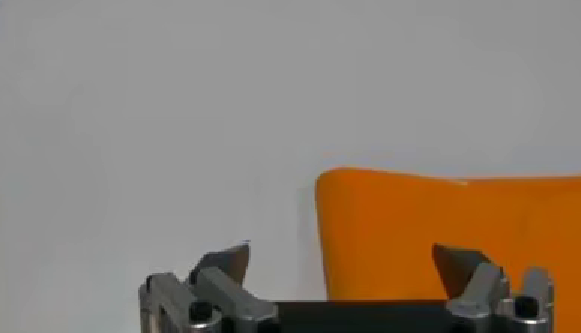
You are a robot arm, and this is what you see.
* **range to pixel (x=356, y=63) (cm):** 41.5
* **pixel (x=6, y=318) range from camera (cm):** 24.2
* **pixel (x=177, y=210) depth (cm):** 29.5
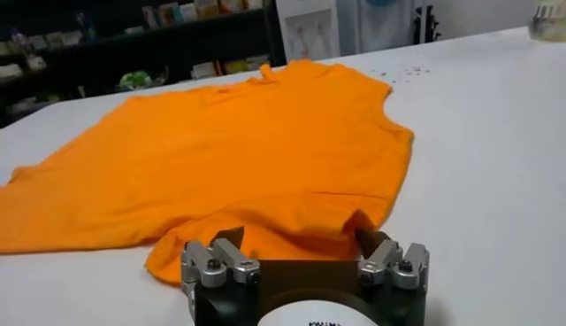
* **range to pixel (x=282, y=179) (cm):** 30.1
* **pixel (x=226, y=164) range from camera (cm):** 34.7
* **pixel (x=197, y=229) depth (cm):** 25.0
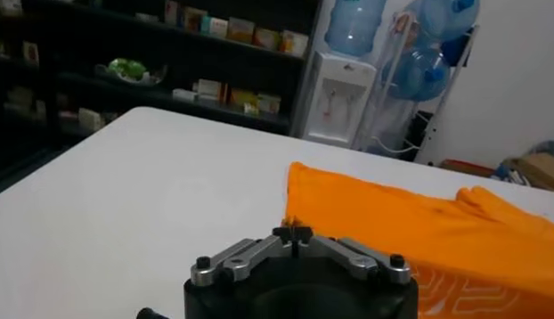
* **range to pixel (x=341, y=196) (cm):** 45.4
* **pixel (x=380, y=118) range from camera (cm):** 198.2
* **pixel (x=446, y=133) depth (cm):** 201.9
